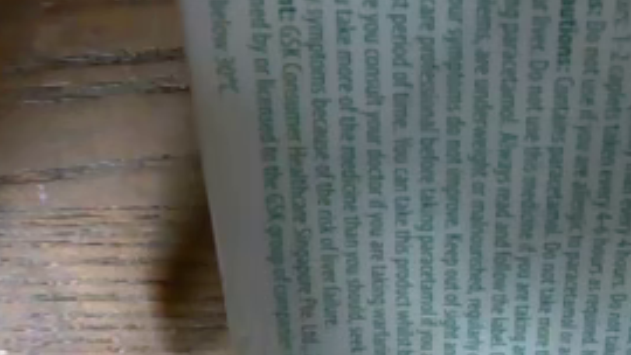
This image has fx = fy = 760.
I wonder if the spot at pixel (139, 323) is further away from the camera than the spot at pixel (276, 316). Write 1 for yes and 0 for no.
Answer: 1
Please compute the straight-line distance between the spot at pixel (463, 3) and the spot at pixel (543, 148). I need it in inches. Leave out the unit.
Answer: 0.6
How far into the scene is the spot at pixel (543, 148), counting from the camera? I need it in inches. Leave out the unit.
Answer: 2.5
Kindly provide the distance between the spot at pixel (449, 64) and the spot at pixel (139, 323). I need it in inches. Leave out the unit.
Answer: 2.7
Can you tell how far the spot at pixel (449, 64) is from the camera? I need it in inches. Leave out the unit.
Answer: 2.4
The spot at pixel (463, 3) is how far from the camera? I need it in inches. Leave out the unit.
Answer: 2.3
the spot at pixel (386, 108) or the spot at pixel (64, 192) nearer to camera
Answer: spot at pixel (386, 108)
